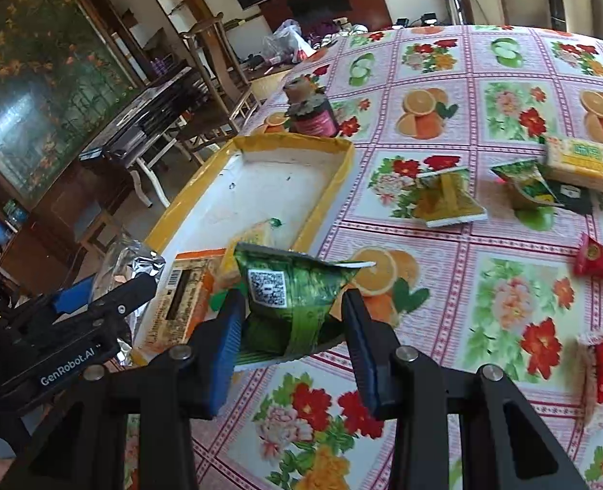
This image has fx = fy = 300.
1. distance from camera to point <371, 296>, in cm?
22.5 cm or so.
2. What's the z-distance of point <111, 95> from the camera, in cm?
It's 235.1 cm away.
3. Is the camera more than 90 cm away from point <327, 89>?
No.
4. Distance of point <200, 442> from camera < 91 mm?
No.
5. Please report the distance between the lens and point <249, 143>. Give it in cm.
I'd estimate 37.7 cm.
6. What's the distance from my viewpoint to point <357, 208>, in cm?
The depth is 28.7 cm.
